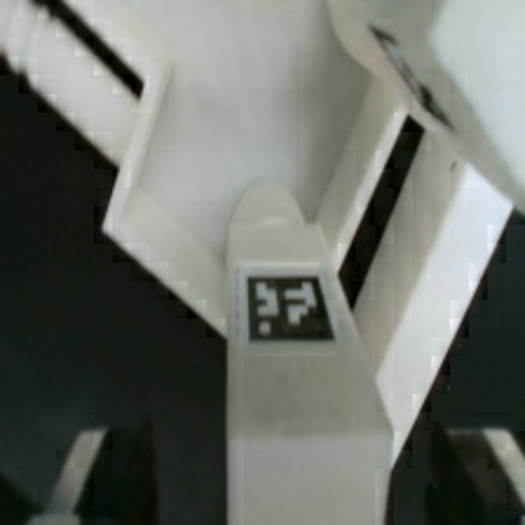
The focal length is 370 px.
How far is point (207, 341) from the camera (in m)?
0.160
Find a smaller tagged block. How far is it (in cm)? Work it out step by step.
Position in the image: (282, 308)
Opposite edges: (249, 309), (326, 309)
Span in pixels = 326 − 249 = 77 px
Real span ≈ 1.9 cm
Depth = focal length × real span ÷ span in pixels = 370 × 1.9 ÷ 77 = 9.1 cm
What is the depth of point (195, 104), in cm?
13.7
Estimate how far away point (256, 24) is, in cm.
13.2
